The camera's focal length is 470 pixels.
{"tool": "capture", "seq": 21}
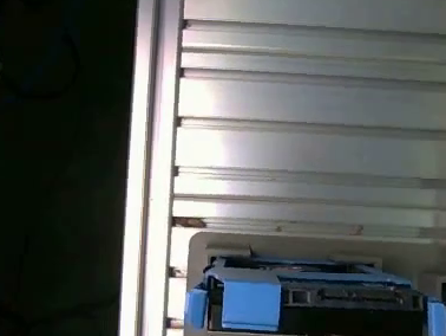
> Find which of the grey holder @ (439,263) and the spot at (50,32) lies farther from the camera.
the spot at (50,32)
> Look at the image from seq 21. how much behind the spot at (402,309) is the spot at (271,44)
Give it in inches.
6.8 inches
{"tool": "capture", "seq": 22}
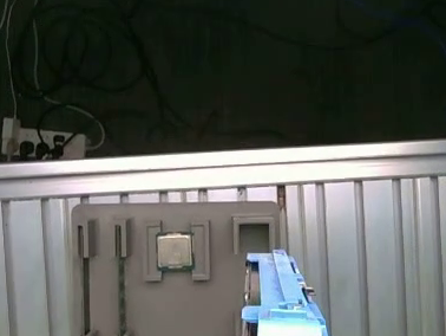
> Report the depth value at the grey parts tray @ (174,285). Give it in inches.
18.4 inches
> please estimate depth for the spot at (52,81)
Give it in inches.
52.6 inches
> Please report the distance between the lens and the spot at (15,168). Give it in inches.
19.0 inches
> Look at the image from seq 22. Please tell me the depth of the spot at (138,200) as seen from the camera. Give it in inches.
18.8 inches
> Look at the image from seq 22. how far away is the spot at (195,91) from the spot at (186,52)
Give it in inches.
4.4 inches
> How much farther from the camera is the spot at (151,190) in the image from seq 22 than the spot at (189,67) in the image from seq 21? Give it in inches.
3.8 inches
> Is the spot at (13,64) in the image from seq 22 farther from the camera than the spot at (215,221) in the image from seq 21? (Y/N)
Y
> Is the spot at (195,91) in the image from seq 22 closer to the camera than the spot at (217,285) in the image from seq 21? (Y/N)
N
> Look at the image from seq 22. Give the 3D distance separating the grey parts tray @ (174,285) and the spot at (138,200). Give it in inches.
3.7 inches
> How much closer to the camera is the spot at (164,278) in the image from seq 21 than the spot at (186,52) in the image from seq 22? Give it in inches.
37.8 inches
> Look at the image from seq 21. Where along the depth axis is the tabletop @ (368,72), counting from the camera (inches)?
14.9 inches
